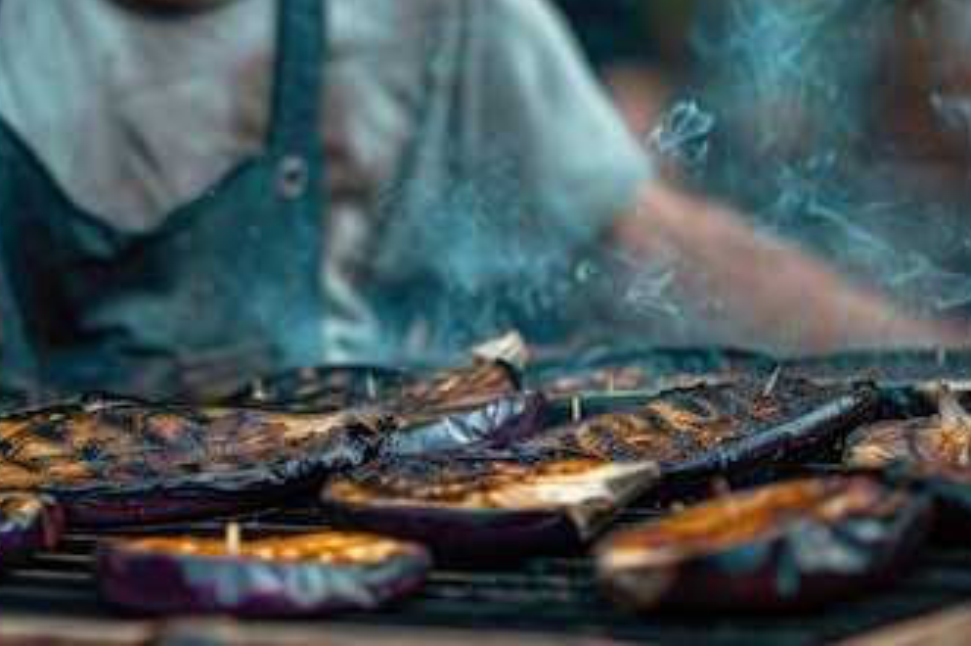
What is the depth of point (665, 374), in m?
3.365
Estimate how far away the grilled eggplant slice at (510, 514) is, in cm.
227.7
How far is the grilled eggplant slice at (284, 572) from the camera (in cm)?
200.0
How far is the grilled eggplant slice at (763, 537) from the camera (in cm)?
197.7
